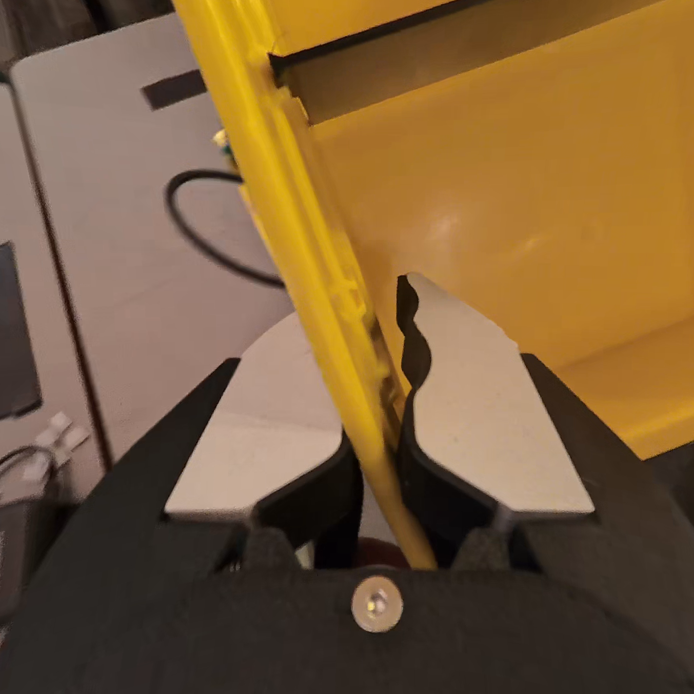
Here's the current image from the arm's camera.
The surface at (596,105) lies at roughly 14.5 centimetres from the camera.
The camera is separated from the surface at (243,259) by 42.7 centimetres.
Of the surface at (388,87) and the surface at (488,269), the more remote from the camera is the surface at (488,269).
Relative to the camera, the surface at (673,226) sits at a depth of 16.2 centimetres.
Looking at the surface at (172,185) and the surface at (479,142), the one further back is the surface at (172,185).
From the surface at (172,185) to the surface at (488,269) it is 42.0 centimetres.
